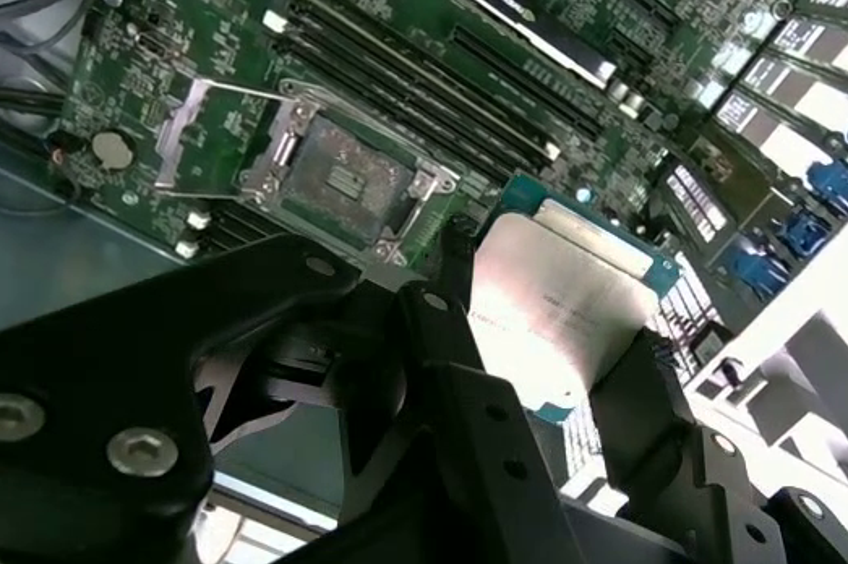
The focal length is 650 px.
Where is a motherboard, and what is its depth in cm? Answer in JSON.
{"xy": [344, 106], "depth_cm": 33.0}
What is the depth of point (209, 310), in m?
0.08
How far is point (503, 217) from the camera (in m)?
0.13
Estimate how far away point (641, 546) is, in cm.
8.7
